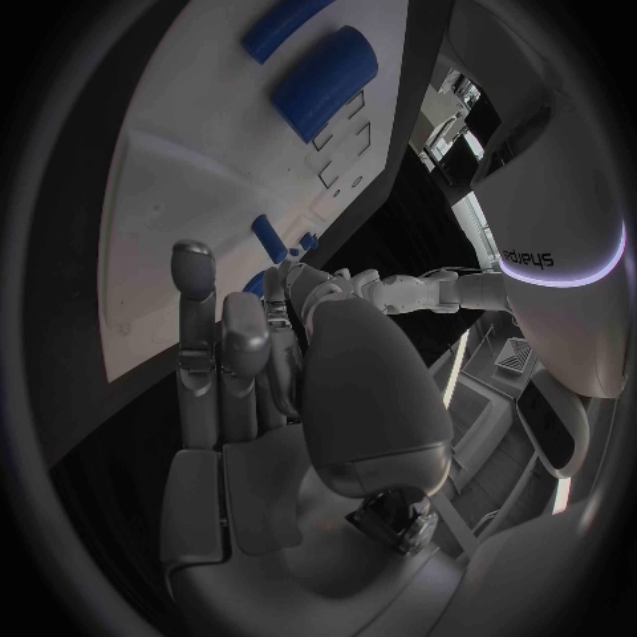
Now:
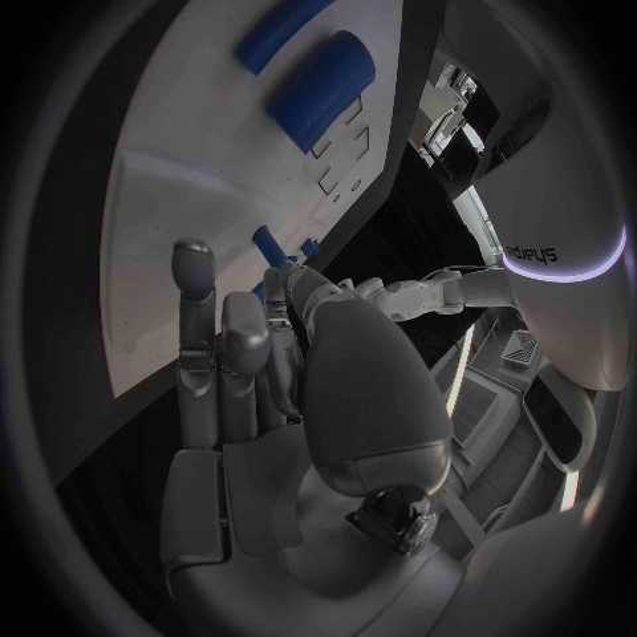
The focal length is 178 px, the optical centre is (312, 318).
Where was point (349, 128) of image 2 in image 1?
[351, 122]
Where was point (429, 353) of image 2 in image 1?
[425, 356]
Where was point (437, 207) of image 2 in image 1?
[435, 212]
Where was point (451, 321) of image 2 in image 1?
[446, 326]
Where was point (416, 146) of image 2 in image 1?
[416, 150]
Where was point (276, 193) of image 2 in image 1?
[277, 183]
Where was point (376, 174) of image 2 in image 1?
[377, 172]
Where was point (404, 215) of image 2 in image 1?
[403, 217]
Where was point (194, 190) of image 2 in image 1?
[196, 172]
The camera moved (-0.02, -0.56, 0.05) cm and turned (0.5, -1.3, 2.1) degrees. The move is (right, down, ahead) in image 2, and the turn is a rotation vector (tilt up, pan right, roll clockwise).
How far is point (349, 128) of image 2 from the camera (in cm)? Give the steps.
In image 1: (351, 122)
Lens distortion: too large to triangulate
Depth by eye ≈ 11.7 cm
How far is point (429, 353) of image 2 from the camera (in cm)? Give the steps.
In image 1: (425, 356)
Lens distortion: too large to triangulate
Depth by eye ≈ 141.6 cm
